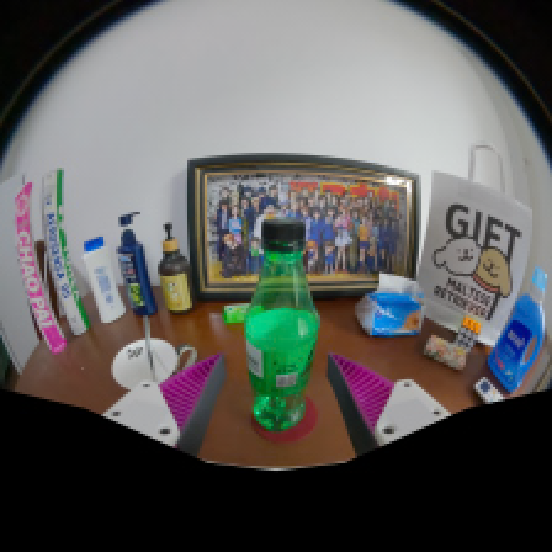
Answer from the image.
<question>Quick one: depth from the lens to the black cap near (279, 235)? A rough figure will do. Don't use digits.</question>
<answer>one hundred thirty-six millimetres</answer>
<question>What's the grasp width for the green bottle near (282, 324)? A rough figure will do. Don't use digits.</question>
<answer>fifty-seven millimetres</answer>
